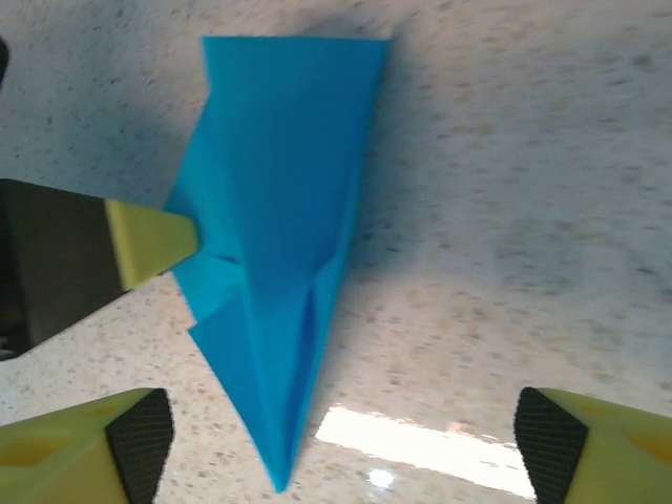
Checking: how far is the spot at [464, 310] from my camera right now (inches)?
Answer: 6.2 inches or so.
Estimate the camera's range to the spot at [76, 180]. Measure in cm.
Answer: About 25.4 centimetres.
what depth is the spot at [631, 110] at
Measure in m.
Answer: Maybe 0.134 metres.
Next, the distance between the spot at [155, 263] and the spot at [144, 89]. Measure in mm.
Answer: 123 millimetres or so.
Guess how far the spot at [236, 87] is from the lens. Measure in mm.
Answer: I'd say 154 millimetres.
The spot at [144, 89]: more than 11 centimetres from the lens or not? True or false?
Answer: True.
